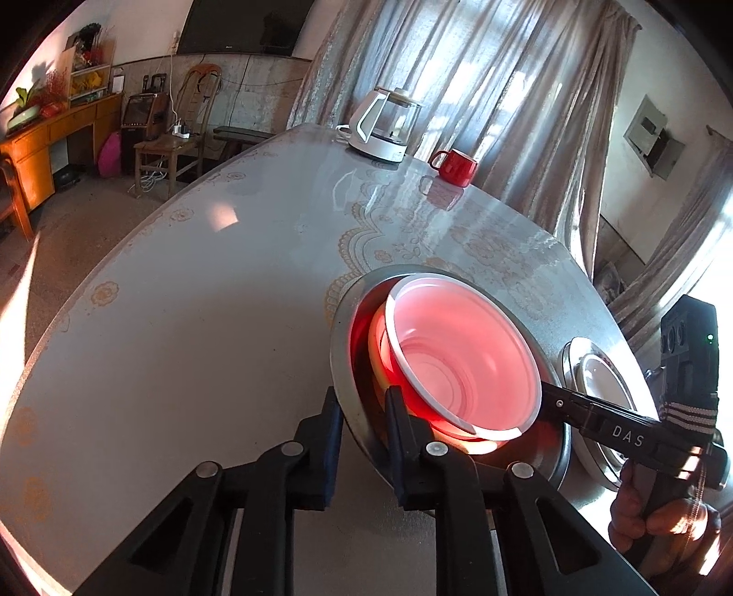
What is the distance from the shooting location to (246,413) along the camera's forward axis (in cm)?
14.2

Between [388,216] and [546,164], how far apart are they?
1701 millimetres

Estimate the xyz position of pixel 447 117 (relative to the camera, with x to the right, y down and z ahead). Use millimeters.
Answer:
(514, -1260, 1357)

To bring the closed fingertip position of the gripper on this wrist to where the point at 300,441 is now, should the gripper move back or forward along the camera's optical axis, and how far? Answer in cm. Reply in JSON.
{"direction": "back", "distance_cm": 4.7}

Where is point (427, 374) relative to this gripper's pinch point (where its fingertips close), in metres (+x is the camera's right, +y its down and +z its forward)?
(0.043, 0.001, 0.055)

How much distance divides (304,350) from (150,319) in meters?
0.113

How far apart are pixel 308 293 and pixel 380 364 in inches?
4.46

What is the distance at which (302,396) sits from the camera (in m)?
0.162

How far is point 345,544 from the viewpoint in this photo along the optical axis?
0.366 ft

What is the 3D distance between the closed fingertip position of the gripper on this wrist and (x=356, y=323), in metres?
0.035

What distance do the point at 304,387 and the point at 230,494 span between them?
0.341ft

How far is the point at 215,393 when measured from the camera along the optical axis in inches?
5.59

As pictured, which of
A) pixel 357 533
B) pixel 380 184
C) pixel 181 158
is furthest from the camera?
pixel 181 158

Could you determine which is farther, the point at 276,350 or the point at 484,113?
the point at 484,113

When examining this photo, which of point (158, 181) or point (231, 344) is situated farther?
point (158, 181)

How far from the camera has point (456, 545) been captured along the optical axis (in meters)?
0.044

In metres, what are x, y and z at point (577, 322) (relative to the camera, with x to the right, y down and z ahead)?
(0.392, 0.002, 0.410)

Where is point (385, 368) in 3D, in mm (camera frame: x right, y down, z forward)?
(9, 21, 125)

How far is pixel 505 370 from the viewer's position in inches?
6.94

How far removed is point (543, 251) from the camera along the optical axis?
0.601 metres

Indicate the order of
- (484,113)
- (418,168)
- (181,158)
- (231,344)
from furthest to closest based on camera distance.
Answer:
(181,158)
(484,113)
(418,168)
(231,344)

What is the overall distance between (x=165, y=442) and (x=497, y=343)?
220 mm

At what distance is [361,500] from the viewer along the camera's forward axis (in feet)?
0.432

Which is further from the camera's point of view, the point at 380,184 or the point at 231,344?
the point at 380,184

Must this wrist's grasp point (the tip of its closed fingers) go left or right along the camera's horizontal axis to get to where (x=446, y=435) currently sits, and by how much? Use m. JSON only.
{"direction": "right", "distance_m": 0.038}

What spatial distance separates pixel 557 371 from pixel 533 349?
0.110 metres

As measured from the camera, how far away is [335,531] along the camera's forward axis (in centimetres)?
11.6
